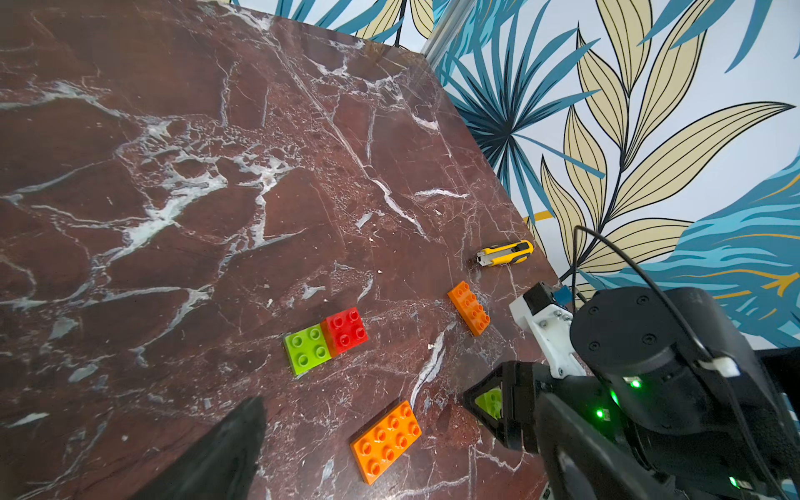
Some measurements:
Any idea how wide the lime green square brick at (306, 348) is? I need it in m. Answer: 0.032 m
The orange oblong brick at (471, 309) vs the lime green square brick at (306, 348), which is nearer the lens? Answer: The lime green square brick
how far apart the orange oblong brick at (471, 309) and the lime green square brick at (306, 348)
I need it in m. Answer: 0.219 m
